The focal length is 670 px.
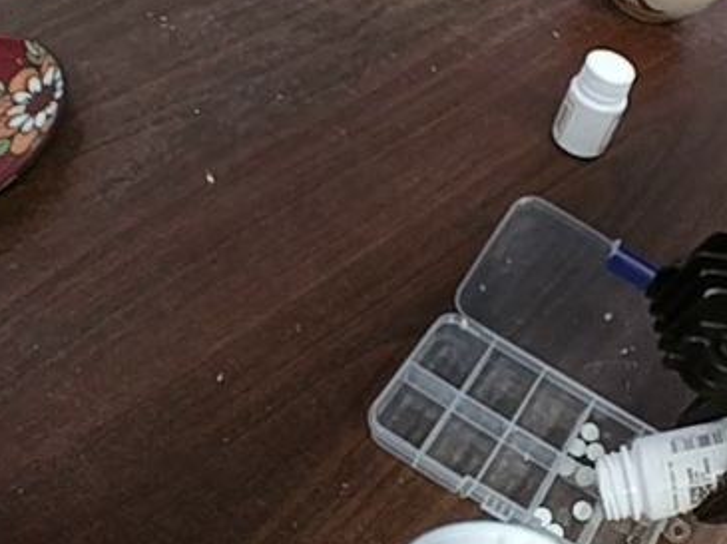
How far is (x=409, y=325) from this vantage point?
30.5cm

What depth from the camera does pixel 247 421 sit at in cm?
27.5

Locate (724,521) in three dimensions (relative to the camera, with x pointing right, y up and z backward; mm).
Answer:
(125, -91, -203)

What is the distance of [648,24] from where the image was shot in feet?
1.534

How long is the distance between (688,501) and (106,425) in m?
0.232

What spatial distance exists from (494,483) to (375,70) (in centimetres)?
26.0

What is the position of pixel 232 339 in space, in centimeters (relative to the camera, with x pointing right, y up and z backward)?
(-5.9, -3.0, -29.6)

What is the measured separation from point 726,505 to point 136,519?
0.727 feet

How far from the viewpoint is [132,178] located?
1.129 ft

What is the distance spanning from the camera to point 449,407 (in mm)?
274

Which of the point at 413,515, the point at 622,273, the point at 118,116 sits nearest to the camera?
the point at 413,515

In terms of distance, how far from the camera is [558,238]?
1.110ft

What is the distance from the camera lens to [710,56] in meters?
0.453

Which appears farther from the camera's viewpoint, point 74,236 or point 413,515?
point 74,236

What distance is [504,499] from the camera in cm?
24.9

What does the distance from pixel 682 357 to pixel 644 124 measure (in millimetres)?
305

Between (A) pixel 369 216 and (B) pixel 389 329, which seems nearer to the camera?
(B) pixel 389 329

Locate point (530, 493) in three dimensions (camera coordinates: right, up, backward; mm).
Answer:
(66, -91, -258)

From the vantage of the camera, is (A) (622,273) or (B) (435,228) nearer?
(A) (622,273)

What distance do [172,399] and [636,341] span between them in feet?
0.713

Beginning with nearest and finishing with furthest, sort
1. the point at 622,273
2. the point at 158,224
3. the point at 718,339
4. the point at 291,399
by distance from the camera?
the point at 718,339, the point at 291,399, the point at 622,273, the point at 158,224

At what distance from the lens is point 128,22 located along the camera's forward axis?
42.0cm

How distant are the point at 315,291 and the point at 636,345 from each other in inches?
6.16
